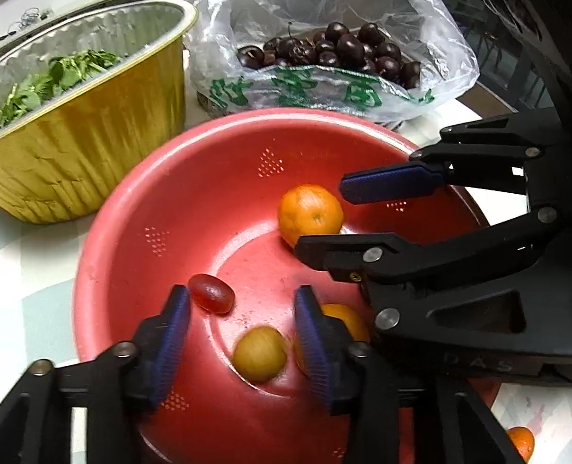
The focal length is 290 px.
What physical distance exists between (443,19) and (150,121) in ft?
0.868

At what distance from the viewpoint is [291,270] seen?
171mm

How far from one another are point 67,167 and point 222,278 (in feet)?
0.378

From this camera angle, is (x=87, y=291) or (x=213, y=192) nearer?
(x=87, y=291)

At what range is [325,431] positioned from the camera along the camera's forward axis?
0.112m

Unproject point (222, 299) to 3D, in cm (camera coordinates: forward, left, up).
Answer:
(14.4, 3.2, -3.5)

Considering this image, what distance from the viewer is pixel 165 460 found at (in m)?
0.067

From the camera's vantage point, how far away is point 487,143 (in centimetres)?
11.2

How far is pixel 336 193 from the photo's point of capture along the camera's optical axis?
0.183 metres

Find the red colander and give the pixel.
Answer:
[137,219]

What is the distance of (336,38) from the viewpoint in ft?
0.914

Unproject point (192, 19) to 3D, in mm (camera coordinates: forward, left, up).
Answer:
(149, 56, 141)

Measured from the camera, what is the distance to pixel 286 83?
0.186m

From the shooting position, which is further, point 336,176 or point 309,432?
point 336,176

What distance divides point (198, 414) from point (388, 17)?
37.0cm

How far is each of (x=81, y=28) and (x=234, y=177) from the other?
27.4 centimetres

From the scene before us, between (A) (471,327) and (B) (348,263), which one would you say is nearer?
(A) (471,327)

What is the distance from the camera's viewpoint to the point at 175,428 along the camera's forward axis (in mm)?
82
